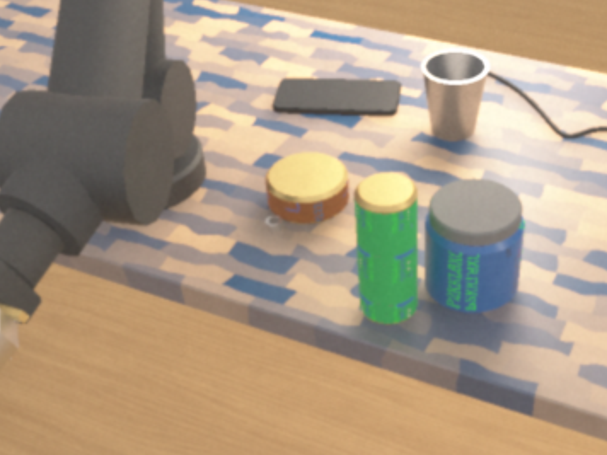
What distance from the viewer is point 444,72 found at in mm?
1089

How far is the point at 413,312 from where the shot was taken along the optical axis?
0.86m

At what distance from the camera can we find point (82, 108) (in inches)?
29.33

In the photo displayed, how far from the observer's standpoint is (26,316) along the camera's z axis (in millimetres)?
691

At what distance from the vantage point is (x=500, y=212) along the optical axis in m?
0.82

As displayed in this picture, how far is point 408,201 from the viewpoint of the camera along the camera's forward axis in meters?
0.78

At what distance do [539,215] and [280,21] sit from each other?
52.4 cm

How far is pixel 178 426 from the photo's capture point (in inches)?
77.78

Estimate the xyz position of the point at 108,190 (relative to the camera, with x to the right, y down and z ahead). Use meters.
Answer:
(-0.144, -0.027, 0.730)

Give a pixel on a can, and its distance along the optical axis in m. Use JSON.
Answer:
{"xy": [387, 247], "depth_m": 0.800}

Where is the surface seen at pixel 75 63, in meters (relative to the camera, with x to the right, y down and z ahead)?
(-0.178, -0.127, 0.785)

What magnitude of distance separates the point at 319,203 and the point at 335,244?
4.4 cm

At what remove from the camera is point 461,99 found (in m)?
1.04
